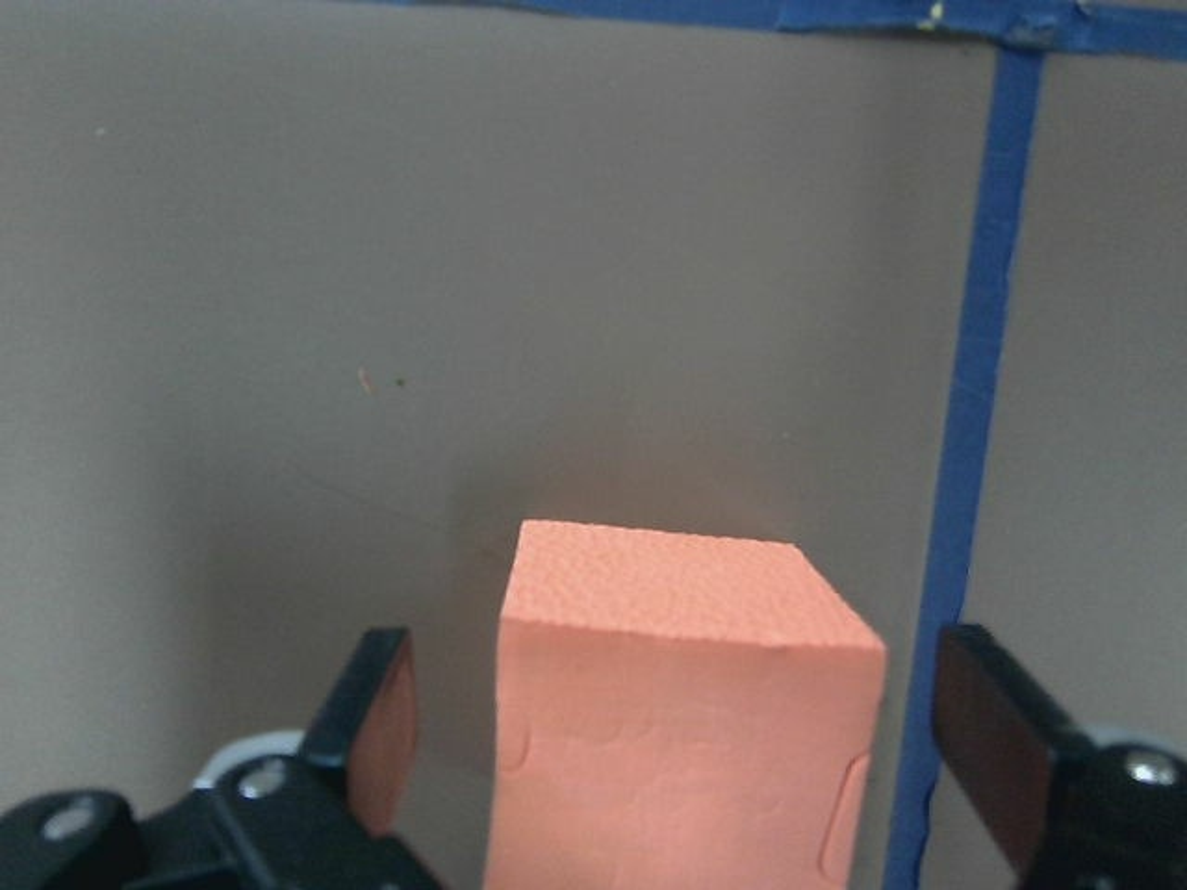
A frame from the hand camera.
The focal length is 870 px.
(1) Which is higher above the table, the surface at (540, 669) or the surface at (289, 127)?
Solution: surface at (540, 669)
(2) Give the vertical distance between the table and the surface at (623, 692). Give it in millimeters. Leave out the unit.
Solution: 60
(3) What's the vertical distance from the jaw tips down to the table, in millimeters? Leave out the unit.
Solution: 33
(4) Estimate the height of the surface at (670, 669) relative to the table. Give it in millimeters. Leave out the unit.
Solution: 60
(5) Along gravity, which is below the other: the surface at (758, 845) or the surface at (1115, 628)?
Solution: surface at (1115, 628)
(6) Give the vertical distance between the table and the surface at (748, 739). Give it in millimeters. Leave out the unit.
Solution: 60
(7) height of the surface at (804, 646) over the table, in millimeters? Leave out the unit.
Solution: 60
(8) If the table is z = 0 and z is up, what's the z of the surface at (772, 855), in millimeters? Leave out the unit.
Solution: 60
